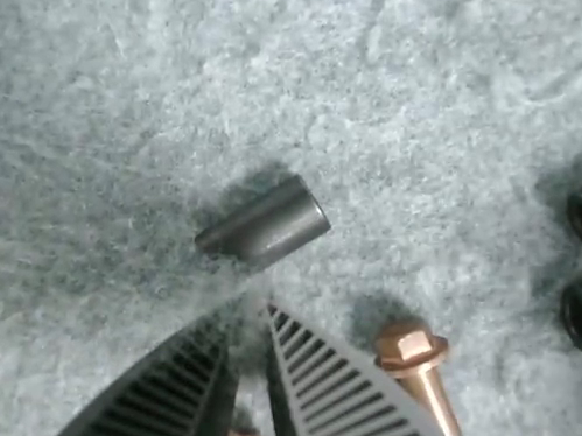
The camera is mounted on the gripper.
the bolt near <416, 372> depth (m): 0.13
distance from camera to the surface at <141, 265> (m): 0.15
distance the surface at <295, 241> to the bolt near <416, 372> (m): 0.05
